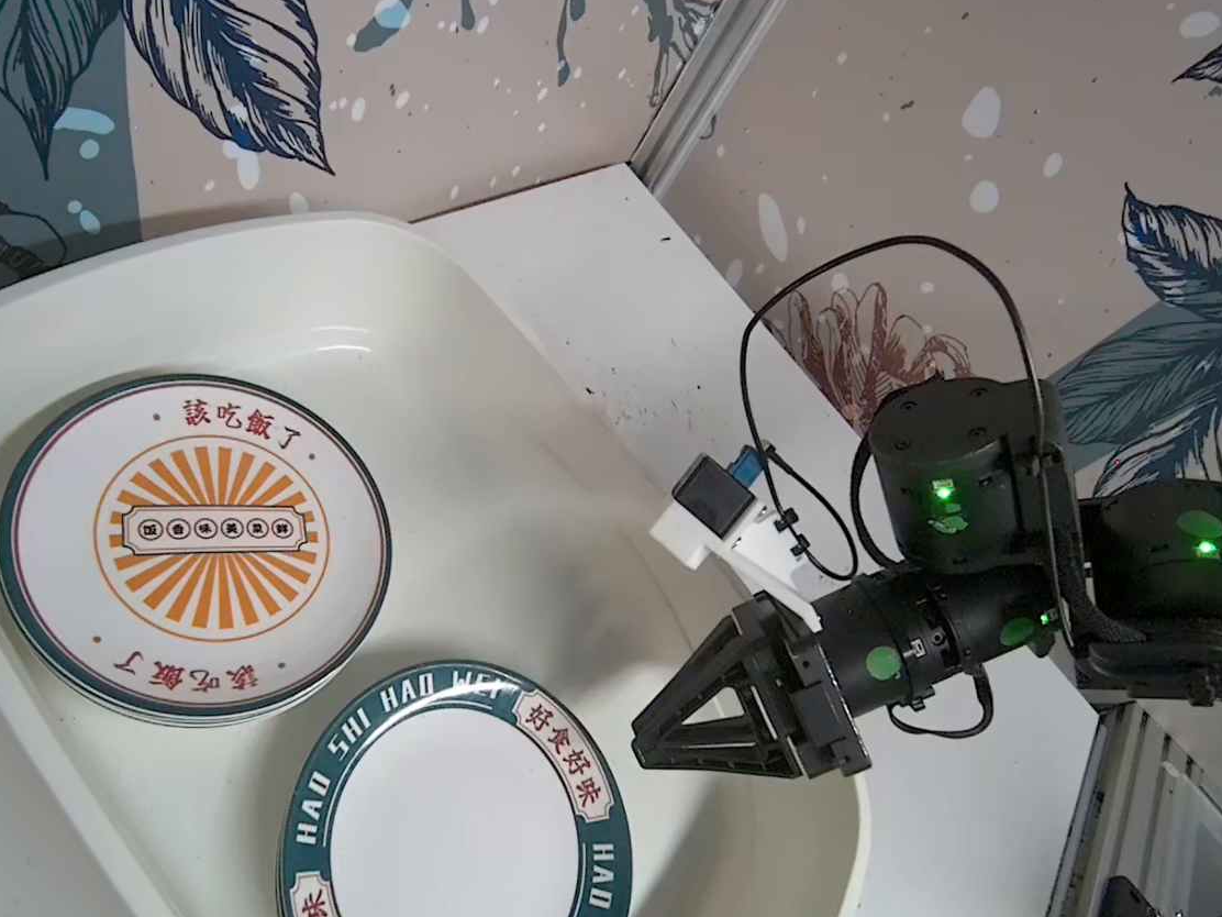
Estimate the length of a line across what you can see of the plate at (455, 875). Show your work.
True span ≈ 18.4 cm
Edge pixels: (279, 873), (631, 873)
Span in the image = 631 − 279 = 352 px
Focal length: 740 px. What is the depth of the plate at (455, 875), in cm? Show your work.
Depth = focal length × true span / span in the image = 740 × 18.4 / 352 = 38.7 cm
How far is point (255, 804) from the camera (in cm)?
36.5
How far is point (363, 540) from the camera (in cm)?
41.9
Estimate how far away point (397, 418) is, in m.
0.501
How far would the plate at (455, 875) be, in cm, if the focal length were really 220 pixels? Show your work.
Depth = focal length × true span / span in the image = 220 × 18.4 / 352 = 11.5 cm
